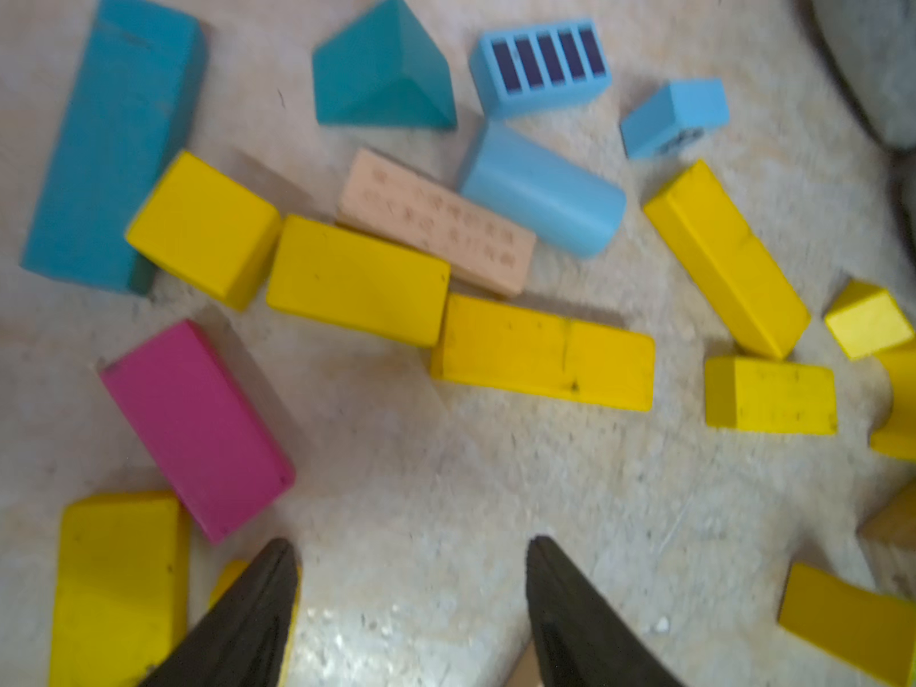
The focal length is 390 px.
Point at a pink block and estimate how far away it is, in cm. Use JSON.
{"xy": [171, 385], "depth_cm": 11.6}
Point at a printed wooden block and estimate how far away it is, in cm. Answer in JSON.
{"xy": [397, 206], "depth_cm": 14.0}
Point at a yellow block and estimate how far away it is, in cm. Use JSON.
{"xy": [698, 220], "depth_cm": 17.2}
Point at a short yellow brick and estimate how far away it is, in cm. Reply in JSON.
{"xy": [205, 230], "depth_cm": 11.0}
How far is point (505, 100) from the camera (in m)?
0.156
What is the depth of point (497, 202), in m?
0.143
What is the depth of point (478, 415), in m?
0.155
